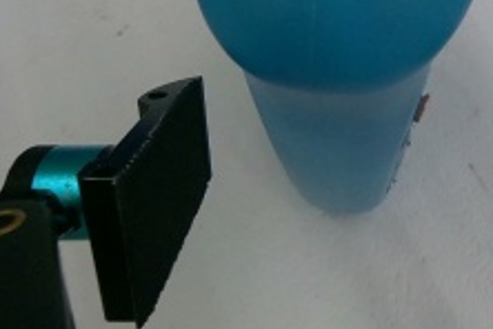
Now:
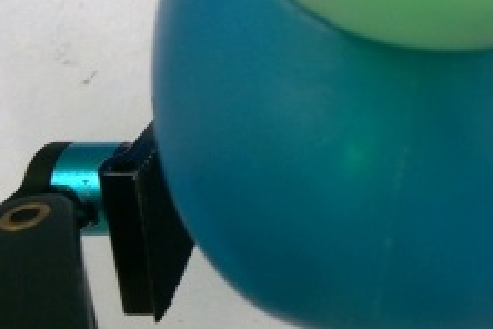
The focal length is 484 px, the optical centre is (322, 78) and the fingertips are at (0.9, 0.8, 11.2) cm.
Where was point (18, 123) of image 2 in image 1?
[66, 66]
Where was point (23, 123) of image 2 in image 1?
[69, 66]
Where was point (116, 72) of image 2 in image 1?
[145, 25]
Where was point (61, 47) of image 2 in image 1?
[98, 5]
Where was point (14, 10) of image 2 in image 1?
out of view
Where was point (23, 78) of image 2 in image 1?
[67, 31]
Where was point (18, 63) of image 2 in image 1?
[63, 18]
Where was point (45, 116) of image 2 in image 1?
[87, 61]
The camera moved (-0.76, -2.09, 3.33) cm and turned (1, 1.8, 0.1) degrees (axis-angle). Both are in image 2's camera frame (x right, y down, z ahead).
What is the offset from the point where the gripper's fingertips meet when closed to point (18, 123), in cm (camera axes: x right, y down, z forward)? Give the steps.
In image 1: (66, 66)
Lens distortion: small
Without the rotation = (66, 66) rotated by (-1, -1.8, -0.1) degrees = (46, 75)
Parallax in y = 75 − 123 = -48 px
Pixels from centre = 75 − 78 = -3 px
Depth = (focal length × move down − pixels from centre × move ahead) ÷ parallax = (484 × (-2.09) − (-3) × 3.33) ÷ (-48) = (-1011.56 − (-9.99)) ÷ (-48) = -1001.57 ÷ (-48) = 20.9 cm
Right of the camera = (x − centre x) × depth ÷ focal length = (18 − 322) × 20.9 ÷ 484 = -13.1 cm
Down from the camera = (y − centre y) × depth ÷ focal length = (123 − 78) × 20.9 ÷ 484 = 1.9 cm
Offset = (right, down, depth) − fingertips = (-13.1, 1.9, 20.9) − (0.9, 0.8, 11.2) = (-14.0, 1.1, 9.7) cm
Would the fingertips close on that exact spot? no
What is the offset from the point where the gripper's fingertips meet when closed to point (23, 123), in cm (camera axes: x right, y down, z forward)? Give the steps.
In image 1: (69, 66)
Lens distortion: small
Without the rotation = (69, 66) rotated by (-1, -1.8, -0.1) degrees = (49, 75)
Parallax in y = 75 − 123 = -48 px
Pixels from centre = 75 − 78 = -3 px
Depth = (focal length × move down − pixels from centre × move ahead) ÷ parallax = (484 × (-2.09) − (-3) × 3.33) ÷ (-48) = (-1011.56 − (-9.99)) ÷ (-48) = -1001.57 ÷ (-48) = 20.9 cm
Right of the camera ≈ -13.1 cm
Down from the camera ≈ 1.9 cm
Offset = (right, down, depth) − fingertips = (-13.1, 1.9, 20.9) − (0.9, 0.8, 11.2) = (-14.0, 1.1, 9.7) cm
Would the fingertips close on that exact spot? no
